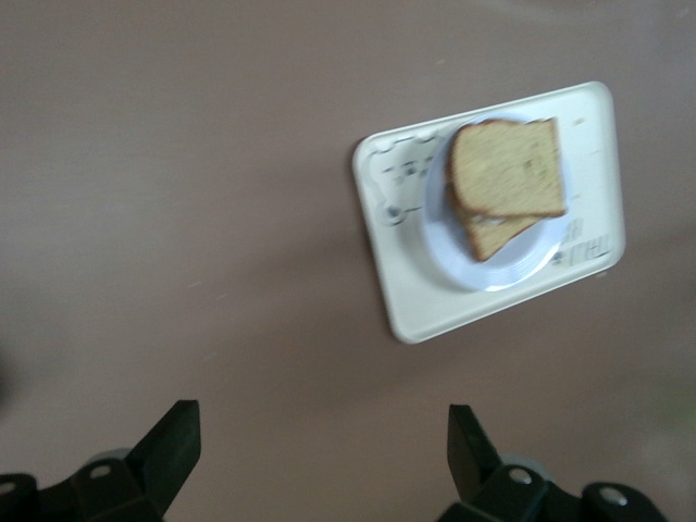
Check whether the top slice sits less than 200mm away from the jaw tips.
No
